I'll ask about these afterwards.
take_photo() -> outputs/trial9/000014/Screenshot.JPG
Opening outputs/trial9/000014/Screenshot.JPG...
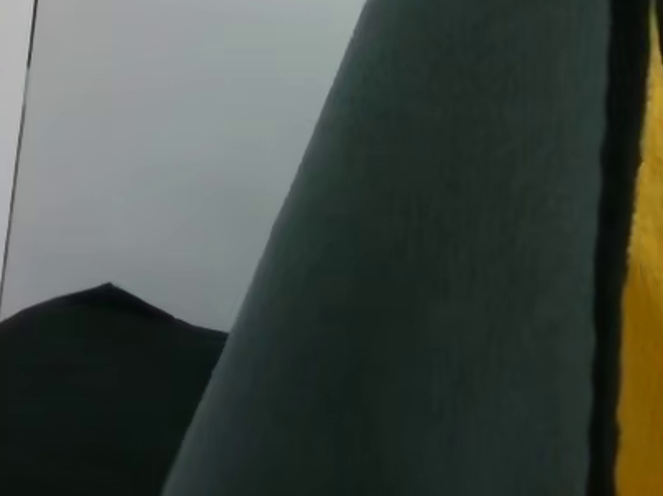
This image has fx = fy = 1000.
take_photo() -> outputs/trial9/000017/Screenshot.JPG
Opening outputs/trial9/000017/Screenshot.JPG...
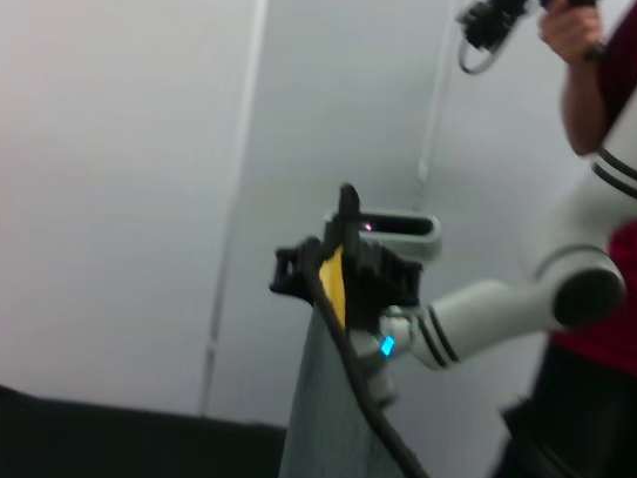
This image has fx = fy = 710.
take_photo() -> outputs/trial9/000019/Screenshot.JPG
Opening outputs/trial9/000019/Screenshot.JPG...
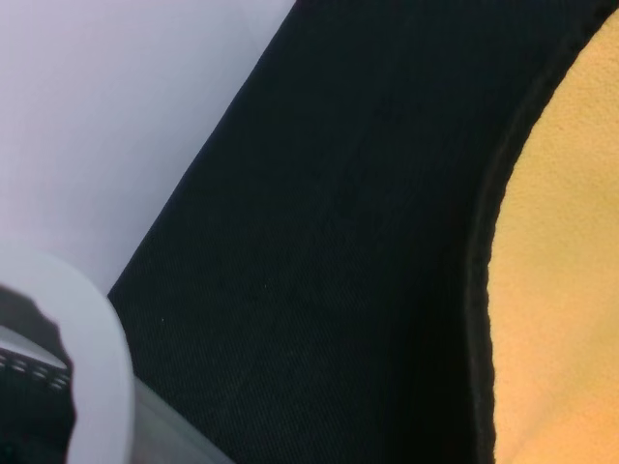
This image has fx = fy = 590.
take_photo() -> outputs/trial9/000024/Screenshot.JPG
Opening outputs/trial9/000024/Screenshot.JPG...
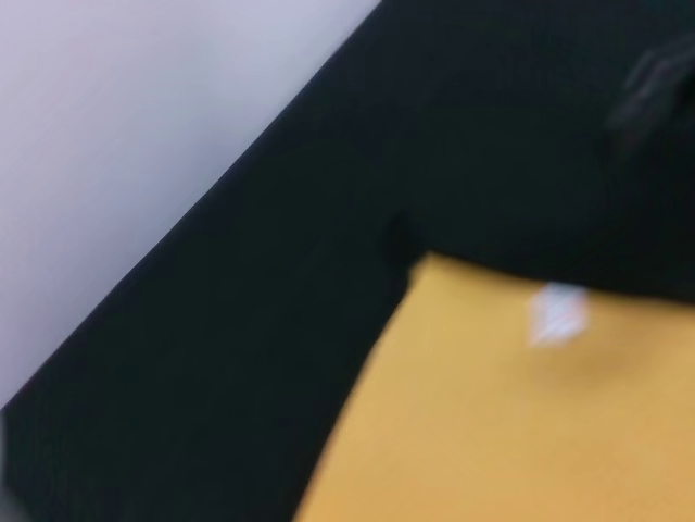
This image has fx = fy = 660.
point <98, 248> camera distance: 0.425 m
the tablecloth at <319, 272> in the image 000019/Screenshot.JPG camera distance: 0.338 m
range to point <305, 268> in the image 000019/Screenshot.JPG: 0.342 m
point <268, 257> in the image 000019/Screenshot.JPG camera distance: 0.354 m
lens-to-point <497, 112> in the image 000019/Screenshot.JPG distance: 0.369 m
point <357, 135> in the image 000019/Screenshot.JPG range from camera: 0.390 m
